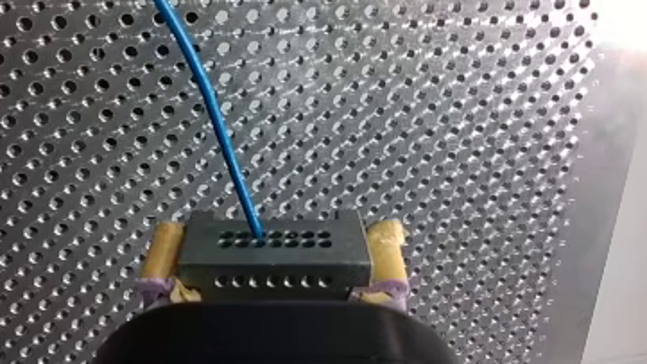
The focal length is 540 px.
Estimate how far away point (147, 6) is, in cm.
33.7
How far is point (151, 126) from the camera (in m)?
0.36
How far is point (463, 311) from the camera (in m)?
0.47
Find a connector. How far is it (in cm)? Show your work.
Position in the image: (273, 268)
Opposite edges: (176, 257), (368, 255)
Size in pixels = sqrt((368 - 176)^2 + (257 - 255)^2) = 192 px
Actual size ≈ 4.2 cm
Distance from the camera = focal length * actual size / size in pixels = 540 * 4.2 / 192 = 11.8 cm
